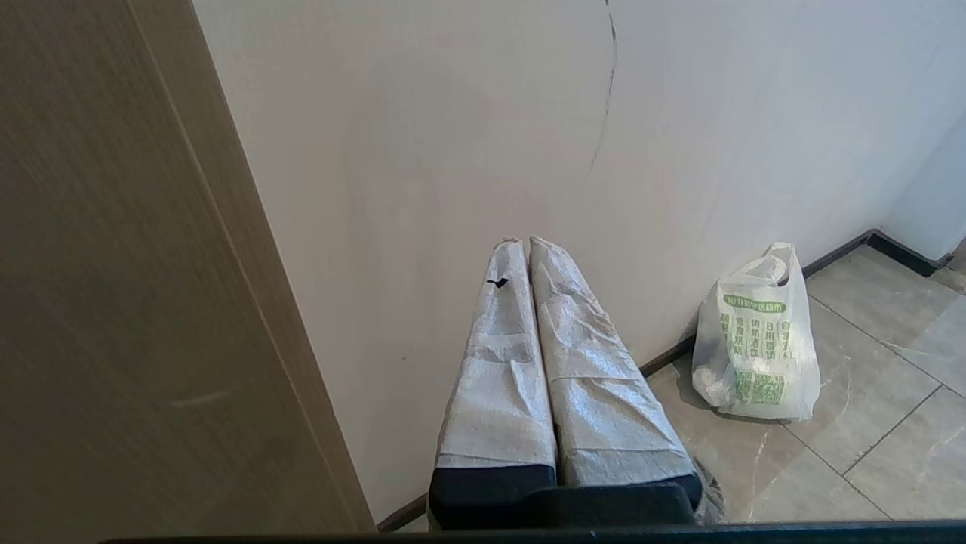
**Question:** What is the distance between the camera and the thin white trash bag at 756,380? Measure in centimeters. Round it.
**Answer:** 97

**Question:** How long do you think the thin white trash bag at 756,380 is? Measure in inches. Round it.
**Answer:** 13

